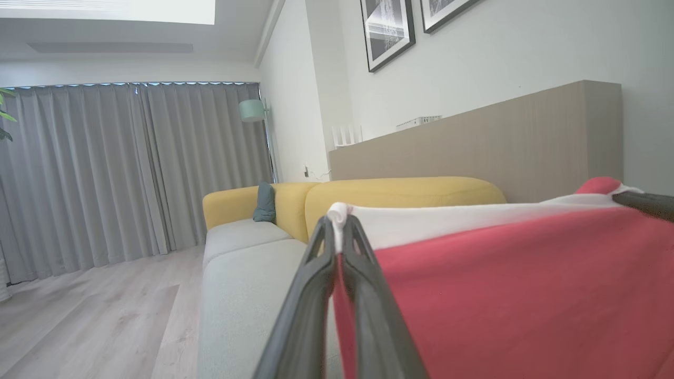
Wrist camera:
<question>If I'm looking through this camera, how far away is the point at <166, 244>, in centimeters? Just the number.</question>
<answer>315.7</answer>
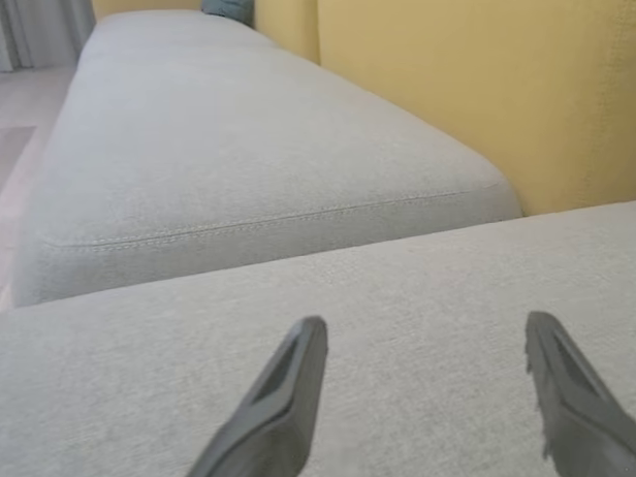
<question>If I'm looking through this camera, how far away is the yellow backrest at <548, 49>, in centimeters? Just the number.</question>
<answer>59.1</answer>
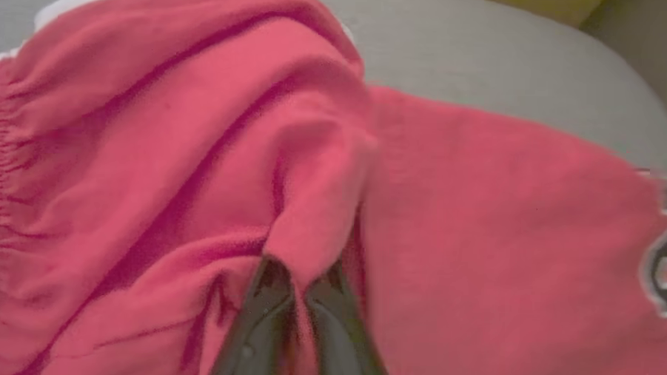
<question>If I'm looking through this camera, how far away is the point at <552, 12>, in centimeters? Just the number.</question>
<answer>44.7</answer>
